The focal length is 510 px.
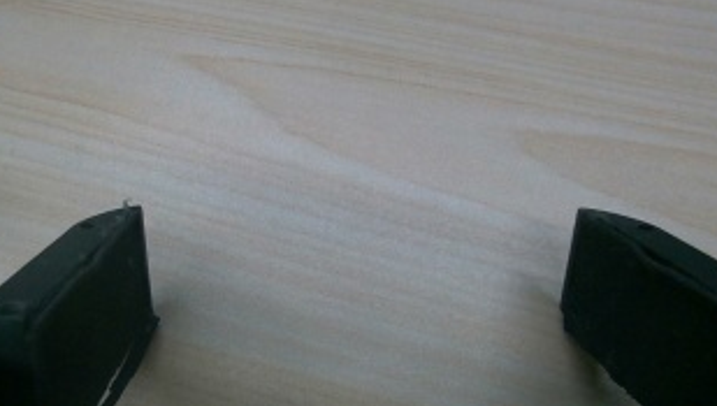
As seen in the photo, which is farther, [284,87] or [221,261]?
[284,87]

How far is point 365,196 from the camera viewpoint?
114mm

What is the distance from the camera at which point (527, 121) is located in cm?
12.7

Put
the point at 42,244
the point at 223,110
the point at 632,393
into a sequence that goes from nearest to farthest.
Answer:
the point at 632,393
the point at 42,244
the point at 223,110

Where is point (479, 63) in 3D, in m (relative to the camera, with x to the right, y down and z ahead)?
(0.031, -0.037, 0.136)

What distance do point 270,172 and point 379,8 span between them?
0.203 feet

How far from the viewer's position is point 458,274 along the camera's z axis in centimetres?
10.7

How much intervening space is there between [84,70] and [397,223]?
3.58 inches

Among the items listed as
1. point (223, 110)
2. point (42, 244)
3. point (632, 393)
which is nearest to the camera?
point (632, 393)

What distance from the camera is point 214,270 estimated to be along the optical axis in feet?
0.338

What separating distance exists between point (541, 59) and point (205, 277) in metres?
0.103

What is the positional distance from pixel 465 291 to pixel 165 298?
6.1 cm

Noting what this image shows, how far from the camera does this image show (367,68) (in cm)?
13.3

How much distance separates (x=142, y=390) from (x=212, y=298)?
0.021 meters

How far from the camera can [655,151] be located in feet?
0.412

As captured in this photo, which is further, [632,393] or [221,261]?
[221,261]

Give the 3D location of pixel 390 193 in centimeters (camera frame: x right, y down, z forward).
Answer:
(0.7, -0.2, 11.5)

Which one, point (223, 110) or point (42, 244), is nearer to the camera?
point (42, 244)

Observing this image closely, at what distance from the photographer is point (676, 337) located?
71 millimetres

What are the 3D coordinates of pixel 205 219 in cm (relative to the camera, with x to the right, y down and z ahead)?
(-3.4, 0.4, 10.8)

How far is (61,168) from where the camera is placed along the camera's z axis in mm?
112

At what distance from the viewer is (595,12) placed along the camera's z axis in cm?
14.8

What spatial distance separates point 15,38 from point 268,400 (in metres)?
0.119
